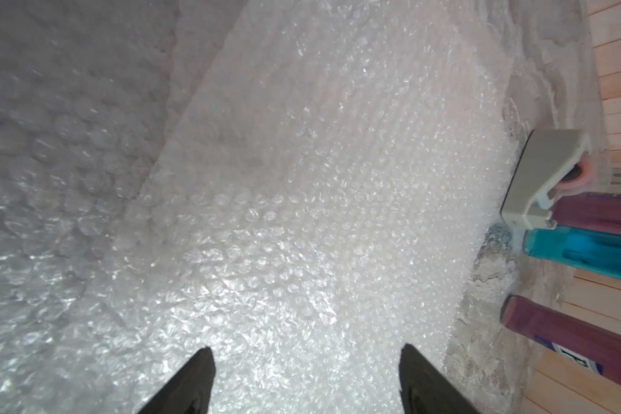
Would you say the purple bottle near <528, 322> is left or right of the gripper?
right
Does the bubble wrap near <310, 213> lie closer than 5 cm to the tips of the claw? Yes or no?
no
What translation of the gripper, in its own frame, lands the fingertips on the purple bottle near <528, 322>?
right by 33.6 cm, down by 20.6 cm and forward by 19.5 cm
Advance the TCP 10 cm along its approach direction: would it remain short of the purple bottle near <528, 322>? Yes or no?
yes
